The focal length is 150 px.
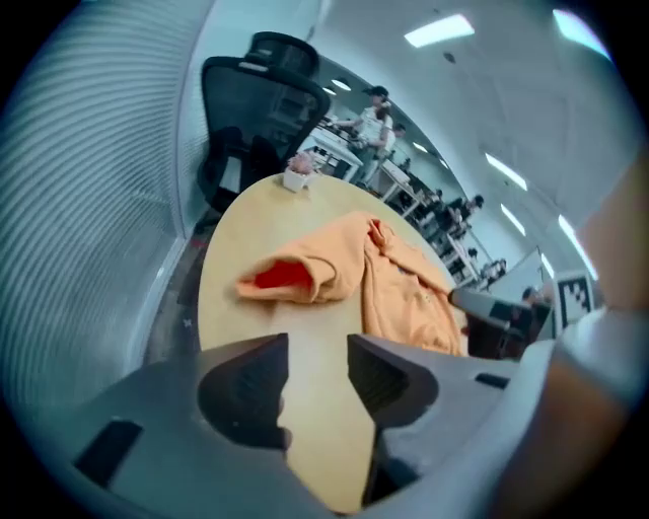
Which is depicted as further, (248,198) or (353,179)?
(353,179)

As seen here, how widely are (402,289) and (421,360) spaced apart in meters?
0.291

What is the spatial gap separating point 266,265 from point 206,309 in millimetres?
79

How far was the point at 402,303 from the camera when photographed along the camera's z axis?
28.2 centimetres

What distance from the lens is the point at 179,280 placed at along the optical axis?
0.678 m

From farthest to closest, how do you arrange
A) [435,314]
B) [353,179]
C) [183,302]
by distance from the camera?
[353,179]
[183,302]
[435,314]

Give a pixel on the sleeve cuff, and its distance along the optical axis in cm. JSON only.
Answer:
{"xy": [289, 277], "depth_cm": 17.5}

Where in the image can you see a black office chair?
[265,82]

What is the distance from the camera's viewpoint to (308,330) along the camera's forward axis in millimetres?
173

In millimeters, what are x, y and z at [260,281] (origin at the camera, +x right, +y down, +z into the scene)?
(-70, 25, 165)

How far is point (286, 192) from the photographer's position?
0.338 m

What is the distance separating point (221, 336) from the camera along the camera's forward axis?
4.86 inches

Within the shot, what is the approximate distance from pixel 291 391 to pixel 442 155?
5385mm

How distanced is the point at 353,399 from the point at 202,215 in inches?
50.55

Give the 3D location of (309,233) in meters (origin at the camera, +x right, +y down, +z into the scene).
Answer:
(-0.022, -0.047, 0.279)

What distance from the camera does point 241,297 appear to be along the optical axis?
0.157 metres

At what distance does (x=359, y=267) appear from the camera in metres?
0.264

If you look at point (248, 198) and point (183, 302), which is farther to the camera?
point (183, 302)

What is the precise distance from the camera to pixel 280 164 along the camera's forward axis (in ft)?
1.874
